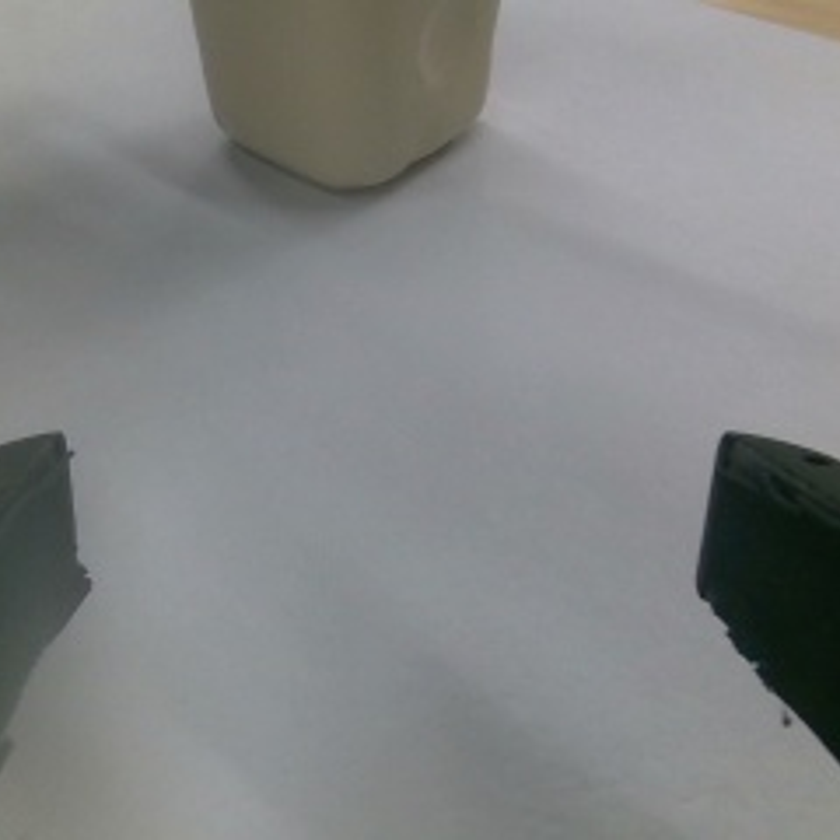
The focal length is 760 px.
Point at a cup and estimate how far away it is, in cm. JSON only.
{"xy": [348, 89], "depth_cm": 22.1}
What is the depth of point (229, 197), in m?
0.259
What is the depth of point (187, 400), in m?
0.201
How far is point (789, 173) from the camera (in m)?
0.252
